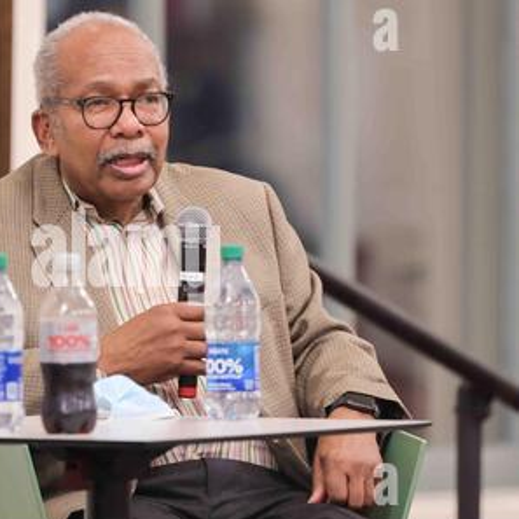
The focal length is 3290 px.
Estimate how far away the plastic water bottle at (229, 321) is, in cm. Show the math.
Endpoints: (235, 244), (233, 420)
Real size ≈ 28.8 cm
Apparent size = sqrt((235 - 233)^2 + (420 - 244)^2) = 176 px
Distance = focal length * real size / apparent size = 3290 * 28.8 / 176 = 538.4 cm
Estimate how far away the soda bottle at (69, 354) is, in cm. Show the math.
Endpoints: (69, 254), (67, 434)
Real size ≈ 26.5 cm
Apparent size = sqrt((69 - 67)^2 + (434 - 254)^2) = 180 px
Distance = focal length * real size / apparent size = 3290 * 26.5 / 180 = 484.4 cm
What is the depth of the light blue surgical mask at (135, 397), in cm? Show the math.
Endpoints: (97, 412), (177, 412)
Real size ≈ 12.8 cm
Apparent size = 177 - 97 = 80 px
Distance = focal length * real size / apparent size = 3290 * 12.8 / 80 = 526.4 cm
